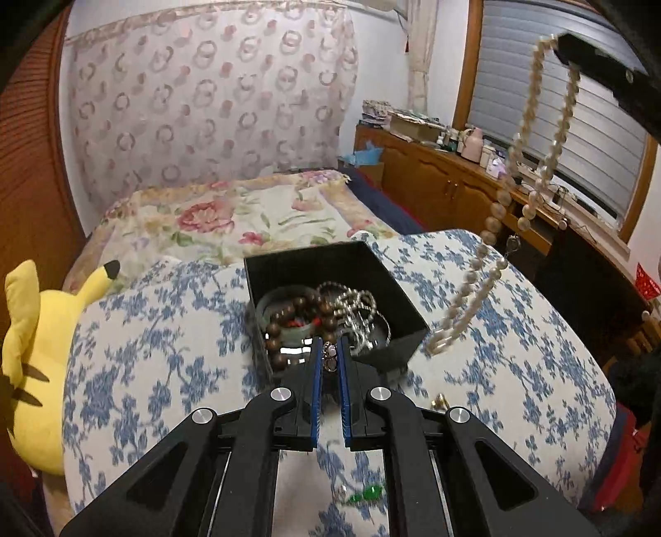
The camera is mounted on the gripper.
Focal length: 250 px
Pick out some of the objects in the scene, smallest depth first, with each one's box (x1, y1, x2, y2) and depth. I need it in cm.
- brown bead bracelet: [265, 292, 338, 371], 23.5 cm
- black box: [245, 242, 429, 379], 28.2 cm
- floral bedspread: [63, 170, 397, 292], 91.0 cm
- blue plastic bag: [338, 140, 383, 168], 176.9 cm

